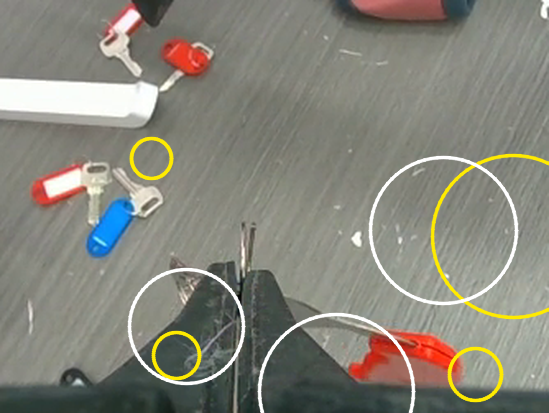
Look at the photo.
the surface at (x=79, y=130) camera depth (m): 0.515
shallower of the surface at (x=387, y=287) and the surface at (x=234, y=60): surface at (x=387, y=287)
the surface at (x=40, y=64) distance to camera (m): 0.550
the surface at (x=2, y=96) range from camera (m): 0.515
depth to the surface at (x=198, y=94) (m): 0.509
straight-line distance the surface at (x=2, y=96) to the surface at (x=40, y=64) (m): 0.051
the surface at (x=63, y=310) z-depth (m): 0.456
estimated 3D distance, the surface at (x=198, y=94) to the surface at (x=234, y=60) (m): 0.041
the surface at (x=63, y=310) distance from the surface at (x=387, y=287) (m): 0.228
